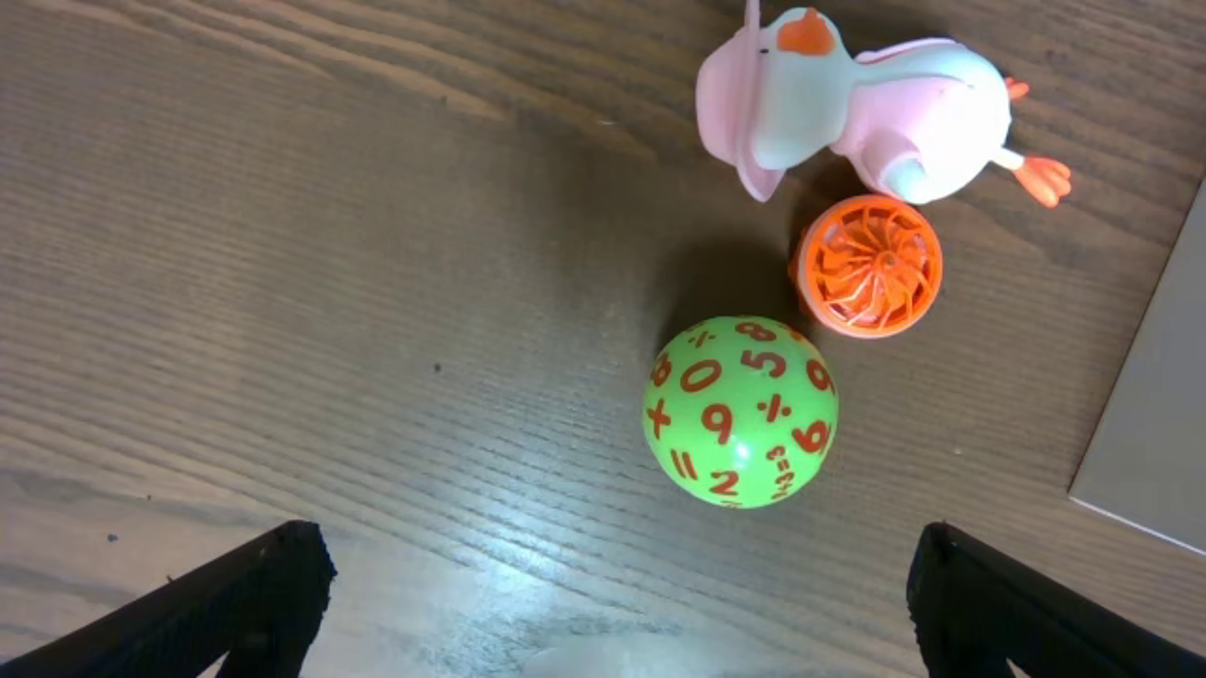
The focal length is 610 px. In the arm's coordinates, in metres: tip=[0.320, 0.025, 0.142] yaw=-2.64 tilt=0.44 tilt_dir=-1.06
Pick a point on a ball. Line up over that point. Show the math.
Ball: at (739, 392)
Where the gripper would land: (607, 418)
Gap right in the image ≈ 0.039 m
Gap up in the image ≈ 0.017 m
Image right, in the arm's axes = (cos(yaw), sin(yaw)) = (cos(-2.64), sin(-2.64)) = (-0.877, -0.481)
Image up, in the arm's axes = (-sin(yaw), cos(yaw)) = (0.481, -0.877)
Move = gap right · image right + gap up · image up = 0.039 · (-0.877, -0.481) + 0.017 · (0.481, -0.877) = (-0.026, -0.034) m
New position = tip + move = (0.320, 0.025) + (-0.026, -0.034) = (0.294, -0.009) m
Length of the move = √((-0.026)² + (-0.034)²) = 0.043 m
Lined up to begin with (within 0.02 m)? 0.043 ≥ 0.02, so no
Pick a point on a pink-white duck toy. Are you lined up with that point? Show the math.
Pink-white duck toy: at (901, 106)
Where the gripper would land: (607, 418)
Gap right in the image ≈ 0.094 m
Gap up in the image ≈ 0.109 m
Image right, in the arm's axes = (cos(yaw), sin(yaw)) = (cos(-2.64), sin(-2.64)) = (-0.877, -0.481)
Image up, in the arm's axes = (-sin(yaw), cos(yaw)) = (0.481, -0.877)
Move = gap right · image right + gap up · image up = 0.094 · (-0.877, -0.481) + 0.109 · (0.481, -0.877) = (-0.030, -0.141) m
New position = tip + move = (0.320, 0.025) + (-0.030, -0.141) = (0.290, -0.116) m
Length of the move = √((-0.030)² + (-0.141)²) = 0.144 m
Lined up (within 0.02 m)? 0.144 ≥ 0.02, so no
